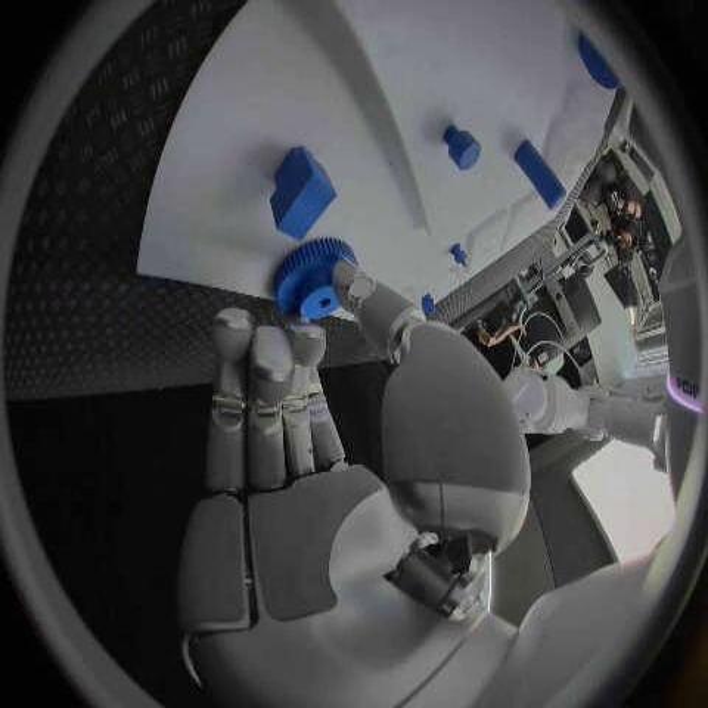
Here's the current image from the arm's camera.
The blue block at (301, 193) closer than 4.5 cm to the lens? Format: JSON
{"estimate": false}

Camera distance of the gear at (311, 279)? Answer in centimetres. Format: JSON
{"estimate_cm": 11.7}

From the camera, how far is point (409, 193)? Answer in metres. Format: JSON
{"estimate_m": 0.107}

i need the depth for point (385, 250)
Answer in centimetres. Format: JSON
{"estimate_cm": 15.0}

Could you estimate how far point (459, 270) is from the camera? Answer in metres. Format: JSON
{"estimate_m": 0.256}

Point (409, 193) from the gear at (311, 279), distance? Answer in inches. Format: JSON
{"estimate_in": 3.0}

